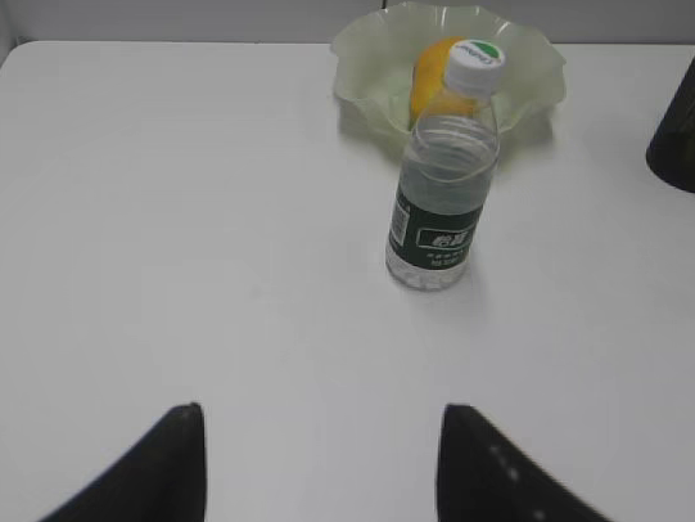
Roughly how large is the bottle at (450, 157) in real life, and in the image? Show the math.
Real span ≈ 16.7 cm
Edges: (411, 285), (486, 42)
Apparent span = √((486 − 411)² + (285 − 42)²) = 254 px
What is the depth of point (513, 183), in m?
0.538
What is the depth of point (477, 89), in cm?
34.9
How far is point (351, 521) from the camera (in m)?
0.342
